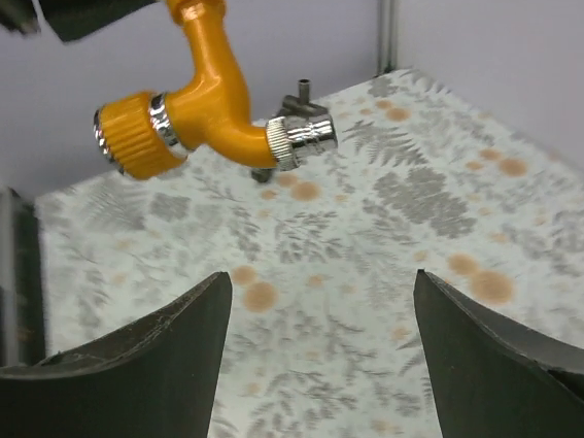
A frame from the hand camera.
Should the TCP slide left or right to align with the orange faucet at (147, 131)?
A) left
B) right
A
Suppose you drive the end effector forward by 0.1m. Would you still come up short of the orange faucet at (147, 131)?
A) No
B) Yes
A
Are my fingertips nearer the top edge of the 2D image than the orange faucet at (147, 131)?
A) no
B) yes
A
